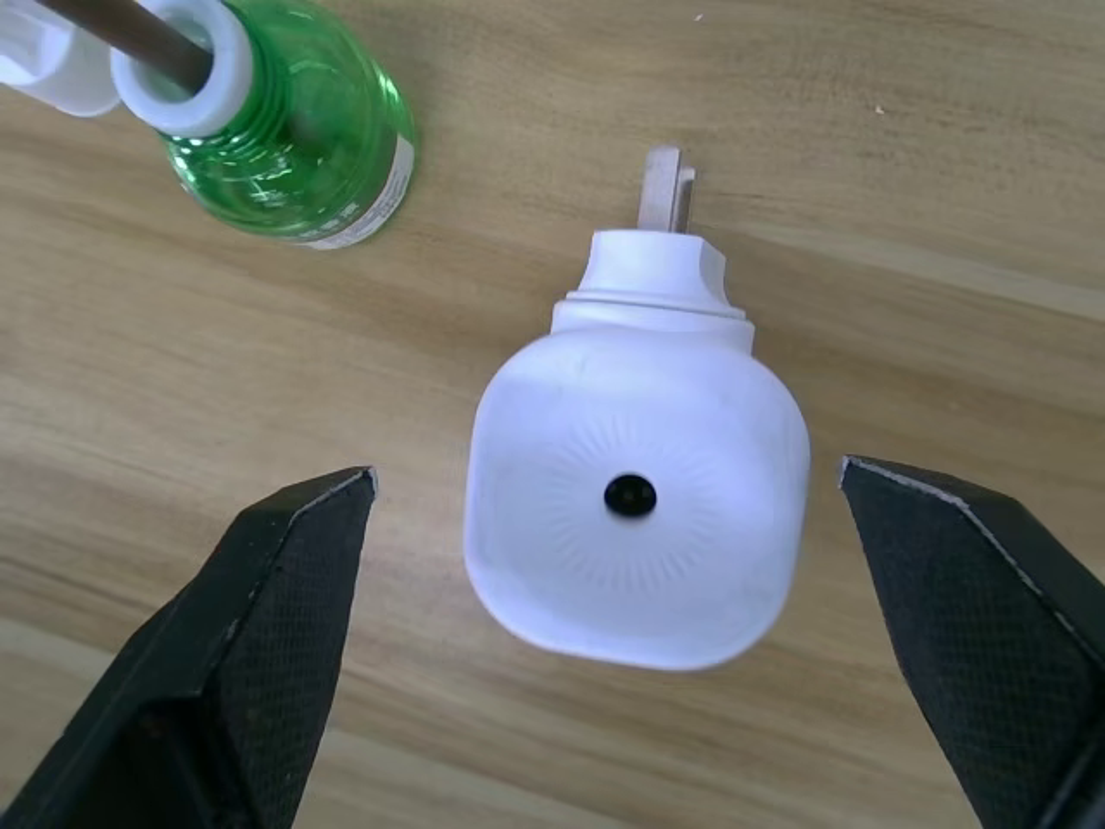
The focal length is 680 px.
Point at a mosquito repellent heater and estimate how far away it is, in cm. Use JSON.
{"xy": [639, 470], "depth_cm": 10.2}
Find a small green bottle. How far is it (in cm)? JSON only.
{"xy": [294, 142], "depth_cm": 11.6}
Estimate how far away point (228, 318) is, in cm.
15.8
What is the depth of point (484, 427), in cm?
10.9
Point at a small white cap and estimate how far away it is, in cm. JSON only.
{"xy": [52, 59], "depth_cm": 13.7}
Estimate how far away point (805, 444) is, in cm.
10.6
